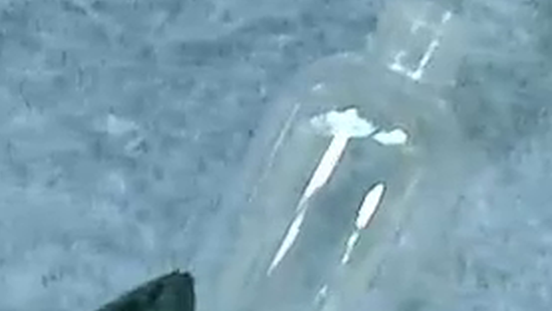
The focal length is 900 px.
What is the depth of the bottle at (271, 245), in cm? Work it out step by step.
True size ~ 3.8 cm
Opposite edges: (214, 223), (369, 283)
Size in the image = sqrt((369 - 214)**2 + (283 - 223)**2) = 166 px
Distance = focal length * true size / size in the image = 900 * 3.8 / 166 = 20.6 cm
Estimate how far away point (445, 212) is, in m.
0.19
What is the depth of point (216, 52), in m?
0.21
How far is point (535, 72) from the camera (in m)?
0.19
